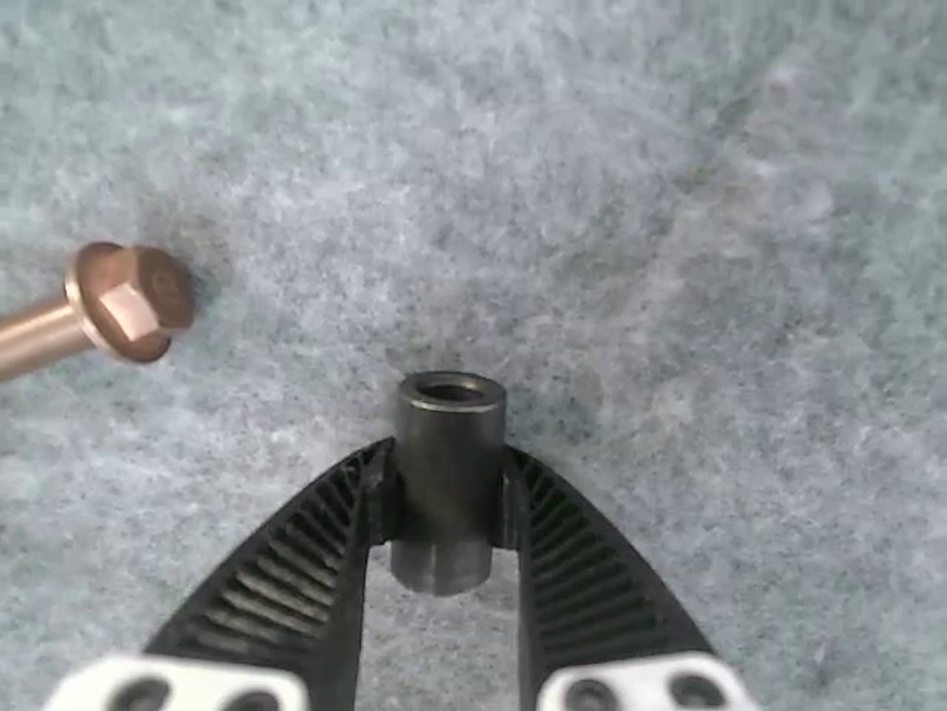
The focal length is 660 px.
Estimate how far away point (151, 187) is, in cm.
11.1
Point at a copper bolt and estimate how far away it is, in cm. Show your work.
Position in the image: (126, 296)
Edges: (85, 247), (97, 347)
Size in pixels = √((97 - 85)² + (347 - 247)²) = 101 px
Physical size ≈ 1.5 cm
Distance = focal length · physical size / size in pixels = 660 · 1.5 / 101 = 9.8 cm
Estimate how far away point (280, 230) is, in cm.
11.3
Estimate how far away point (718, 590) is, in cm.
13.3
